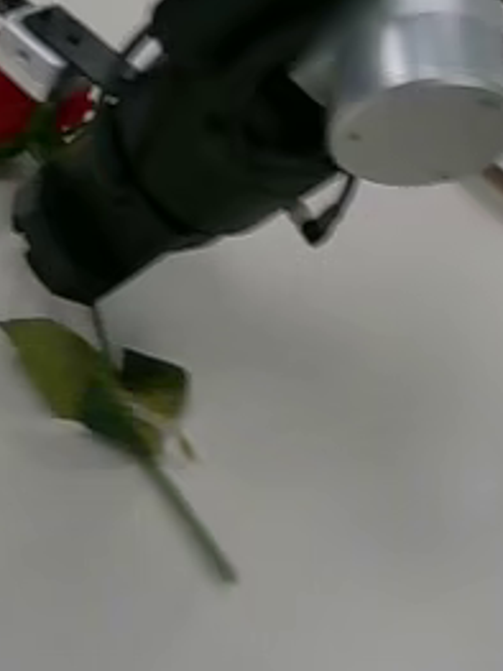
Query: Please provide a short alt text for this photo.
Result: A black robotic gripper with a green leafy stem extends over a pale surface, with something red at the upper left.
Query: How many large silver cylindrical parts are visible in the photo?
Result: One
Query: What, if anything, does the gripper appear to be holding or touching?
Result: A green leafy stem
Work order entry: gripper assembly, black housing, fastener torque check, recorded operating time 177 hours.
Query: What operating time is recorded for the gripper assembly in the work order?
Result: The recorded operating time is 177 hours.
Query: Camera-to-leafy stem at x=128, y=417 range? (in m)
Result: 0.495
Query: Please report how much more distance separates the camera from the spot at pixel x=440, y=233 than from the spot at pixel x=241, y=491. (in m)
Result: 0.217
